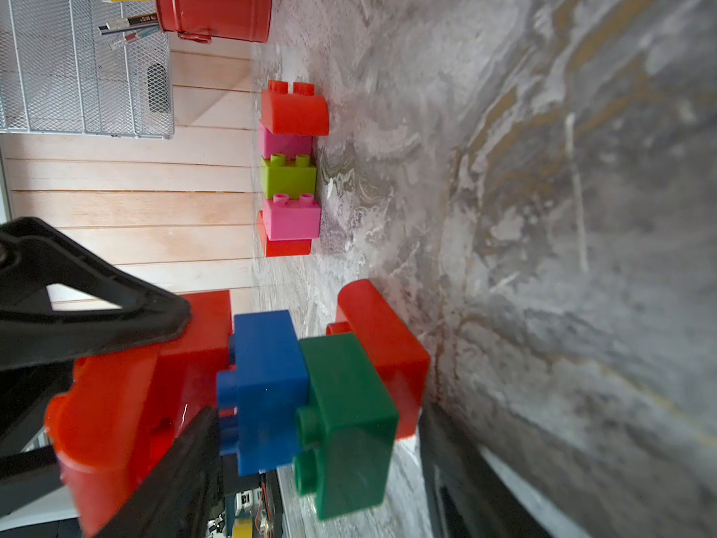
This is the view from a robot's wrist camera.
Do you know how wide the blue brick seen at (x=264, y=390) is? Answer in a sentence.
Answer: The estimated width of the blue brick seen at (x=264, y=390) is 0.9 inches.
